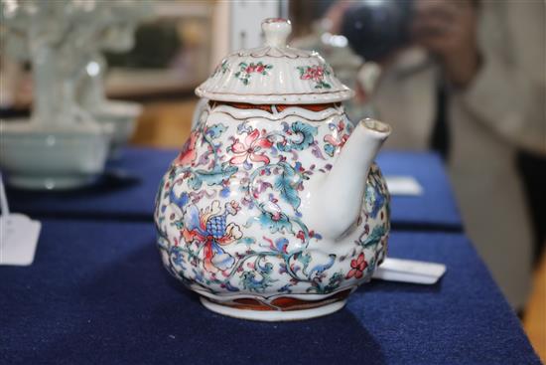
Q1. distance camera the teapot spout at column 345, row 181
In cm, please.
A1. About 56.8 centimetres.

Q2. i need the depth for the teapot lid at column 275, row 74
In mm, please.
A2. Maybe 593 millimetres.

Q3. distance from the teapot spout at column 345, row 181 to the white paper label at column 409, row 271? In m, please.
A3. 0.115 metres or so.

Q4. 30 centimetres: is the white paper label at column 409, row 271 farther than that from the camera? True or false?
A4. True

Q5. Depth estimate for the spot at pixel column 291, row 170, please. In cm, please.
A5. Somewhere near 58.1 centimetres.

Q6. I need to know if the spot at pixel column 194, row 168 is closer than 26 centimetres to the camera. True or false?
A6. False

